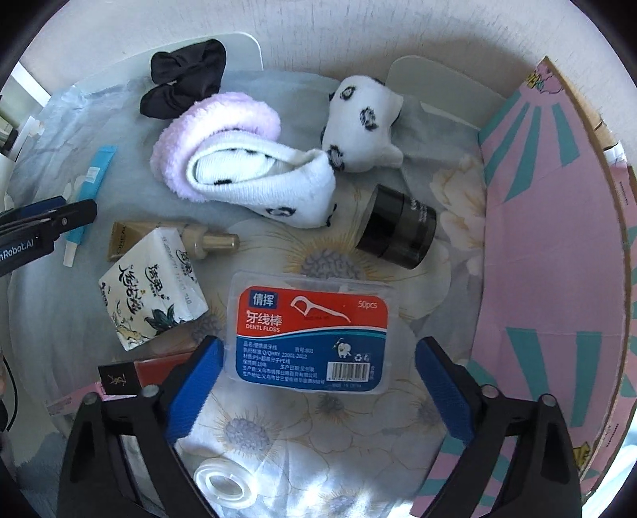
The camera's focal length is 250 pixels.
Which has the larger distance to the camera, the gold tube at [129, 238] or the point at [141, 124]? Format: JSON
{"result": "point at [141, 124]"}
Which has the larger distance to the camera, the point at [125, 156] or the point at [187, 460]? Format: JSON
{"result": "point at [125, 156]"}
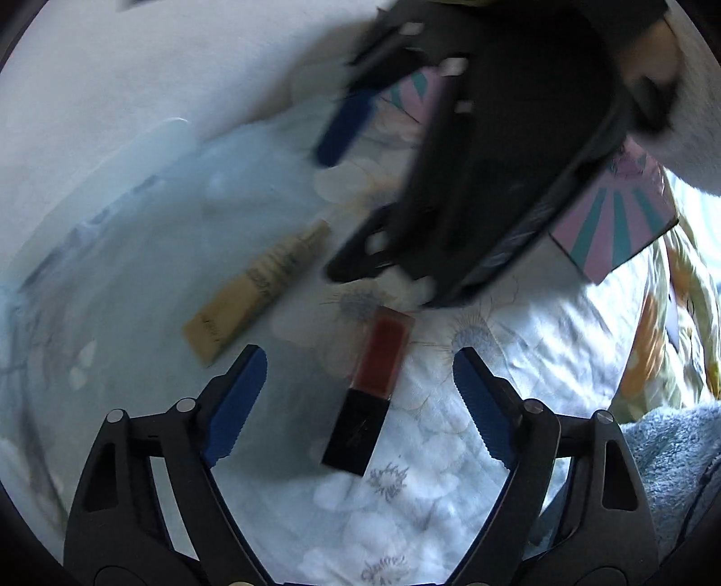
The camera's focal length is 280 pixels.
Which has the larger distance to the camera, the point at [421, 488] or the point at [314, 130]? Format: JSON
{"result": "point at [314, 130]"}
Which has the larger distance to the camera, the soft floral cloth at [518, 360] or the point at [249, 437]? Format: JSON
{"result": "soft floral cloth at [518, 360]"}
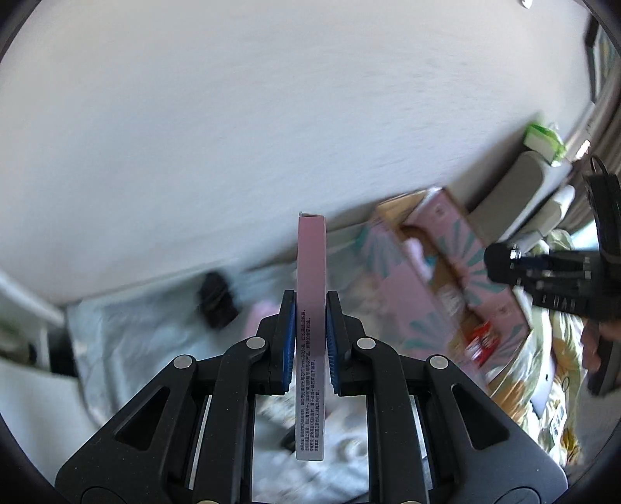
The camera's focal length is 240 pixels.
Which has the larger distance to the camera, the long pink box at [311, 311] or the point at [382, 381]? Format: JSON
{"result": "long pink box at [311, 311]"}
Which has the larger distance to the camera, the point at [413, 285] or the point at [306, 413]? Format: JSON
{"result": "point at [413, 285]"}
